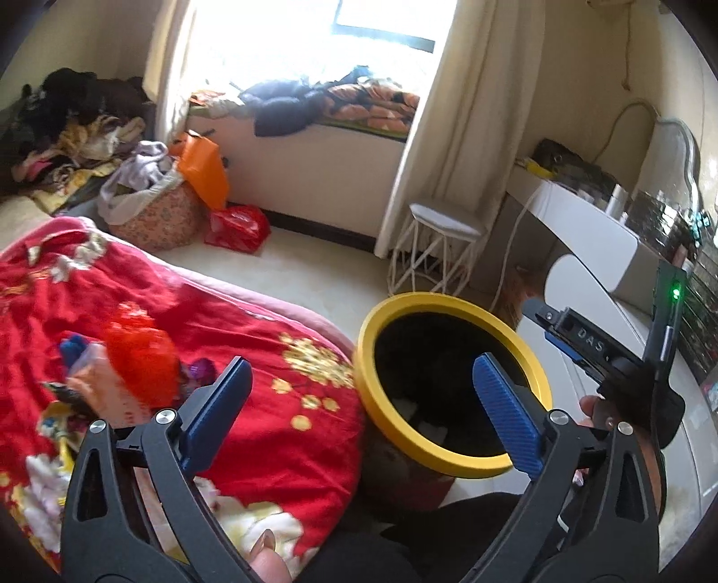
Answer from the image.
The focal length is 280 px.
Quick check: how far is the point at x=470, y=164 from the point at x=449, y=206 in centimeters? Around 23.3 centimeters.
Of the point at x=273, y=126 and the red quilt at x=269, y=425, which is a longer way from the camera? The more distant is the point at x=273, y=126.
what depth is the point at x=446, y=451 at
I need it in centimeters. Somewhere near 20.8 centimeters.
